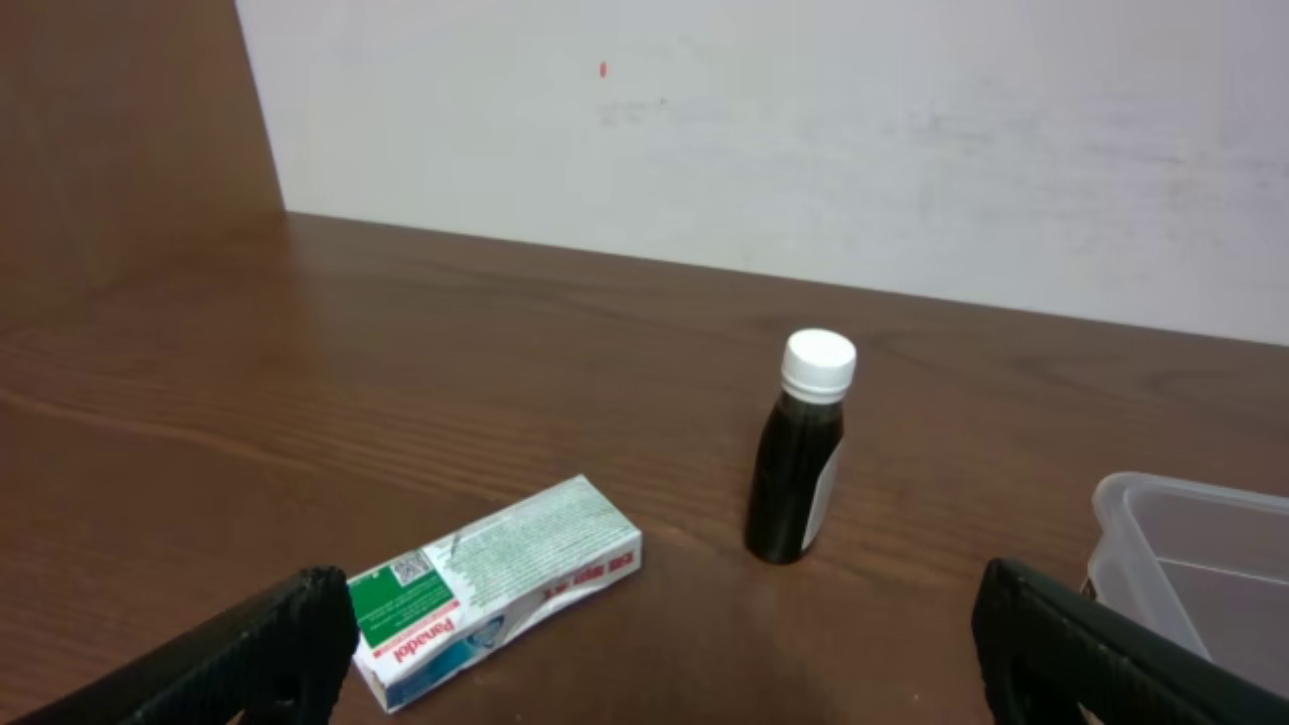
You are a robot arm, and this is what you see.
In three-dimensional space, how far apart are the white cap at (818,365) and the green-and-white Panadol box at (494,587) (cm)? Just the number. 15.8
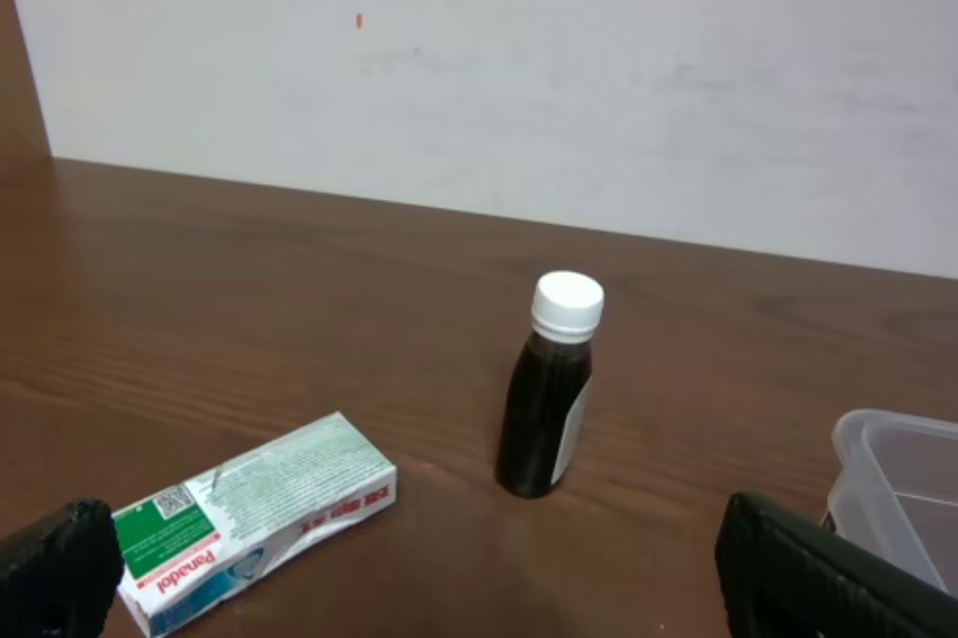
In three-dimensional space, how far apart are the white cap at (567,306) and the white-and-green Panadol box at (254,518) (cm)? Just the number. 15.8
